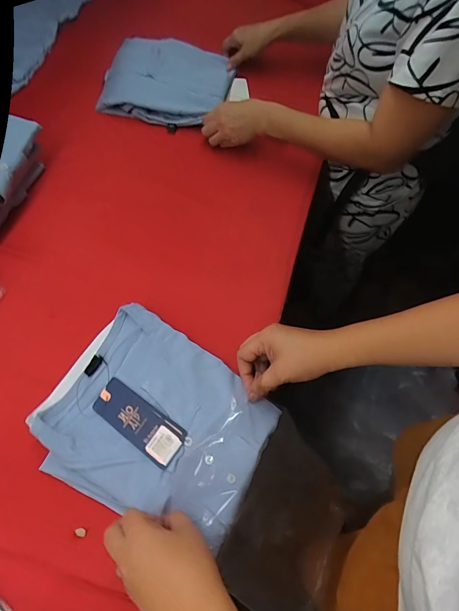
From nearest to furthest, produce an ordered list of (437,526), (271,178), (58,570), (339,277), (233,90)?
(437,526), (58,570), (271,178), (233,90), (339,277)

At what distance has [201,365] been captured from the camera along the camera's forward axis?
0.486 metres

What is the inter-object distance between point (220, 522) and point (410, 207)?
0.711 meters

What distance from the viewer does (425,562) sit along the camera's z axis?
0.280 metres

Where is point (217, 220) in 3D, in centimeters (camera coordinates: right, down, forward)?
(-2.2, -15.0, 63.3)

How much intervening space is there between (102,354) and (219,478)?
8.39 inches

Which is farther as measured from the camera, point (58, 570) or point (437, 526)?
point (58, 570)

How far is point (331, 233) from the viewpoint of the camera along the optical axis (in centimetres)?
85.3

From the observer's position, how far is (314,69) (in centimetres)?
80.7

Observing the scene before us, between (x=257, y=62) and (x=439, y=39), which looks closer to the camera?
(x=439, y=39)

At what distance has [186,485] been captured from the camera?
0.414 m

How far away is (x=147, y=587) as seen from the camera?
0.318 metres

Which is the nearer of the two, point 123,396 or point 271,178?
point 123,396

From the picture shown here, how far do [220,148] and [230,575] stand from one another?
66.4 cm

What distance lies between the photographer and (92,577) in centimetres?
40.0

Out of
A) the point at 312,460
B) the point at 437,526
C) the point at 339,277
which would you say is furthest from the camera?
the point at 339,277

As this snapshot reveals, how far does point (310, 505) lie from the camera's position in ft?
1.734

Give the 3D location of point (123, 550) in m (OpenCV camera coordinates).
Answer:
(-0.102, 0.236, 0.346)

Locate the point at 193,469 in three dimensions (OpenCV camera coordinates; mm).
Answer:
(-42, 191, 418)

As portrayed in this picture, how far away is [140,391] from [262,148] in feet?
1.566

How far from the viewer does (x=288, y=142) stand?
634 millimetres

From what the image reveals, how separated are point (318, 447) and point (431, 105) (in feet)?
2.899

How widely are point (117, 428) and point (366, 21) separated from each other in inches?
26.10
